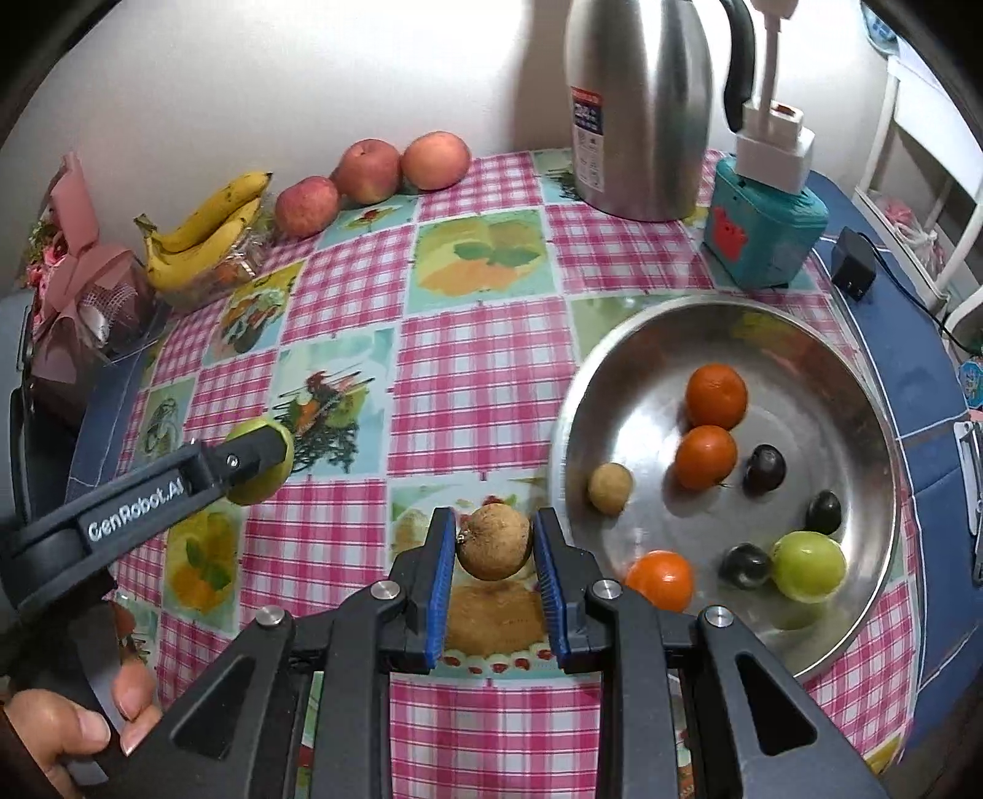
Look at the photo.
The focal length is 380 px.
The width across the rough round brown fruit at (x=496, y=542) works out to 2.1 cm.
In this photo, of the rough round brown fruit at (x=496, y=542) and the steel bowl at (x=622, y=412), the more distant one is the steel bowl.
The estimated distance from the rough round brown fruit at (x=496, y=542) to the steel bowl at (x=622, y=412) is 13.7 cm.
